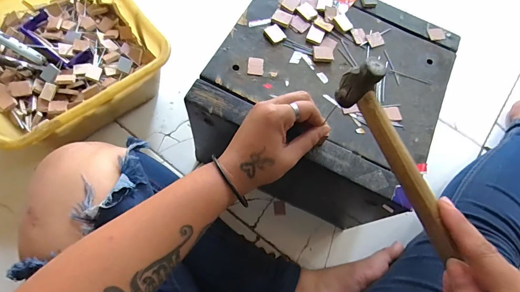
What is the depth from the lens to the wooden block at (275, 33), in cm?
40.0
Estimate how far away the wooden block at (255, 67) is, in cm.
38.4
